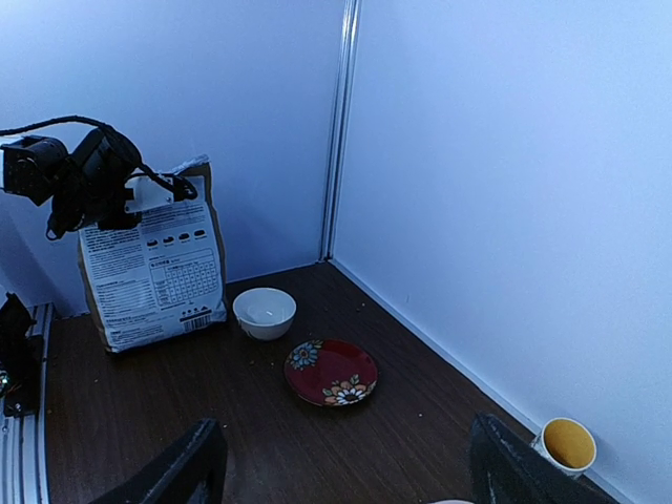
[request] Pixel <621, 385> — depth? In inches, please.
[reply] 15.2 in
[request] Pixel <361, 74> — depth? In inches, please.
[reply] 30.0 in
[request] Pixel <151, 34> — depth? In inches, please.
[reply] 21.0 in
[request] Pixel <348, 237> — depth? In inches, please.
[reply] 36.0 in
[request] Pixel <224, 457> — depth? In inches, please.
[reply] 3.6 in
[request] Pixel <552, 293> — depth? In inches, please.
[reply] 18.9 in
